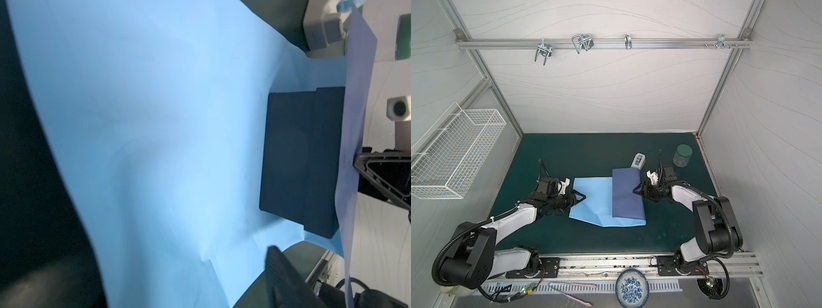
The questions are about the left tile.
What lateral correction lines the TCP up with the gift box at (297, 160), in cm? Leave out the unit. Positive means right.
9.2
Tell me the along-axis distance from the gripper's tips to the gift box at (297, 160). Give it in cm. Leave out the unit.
11.8
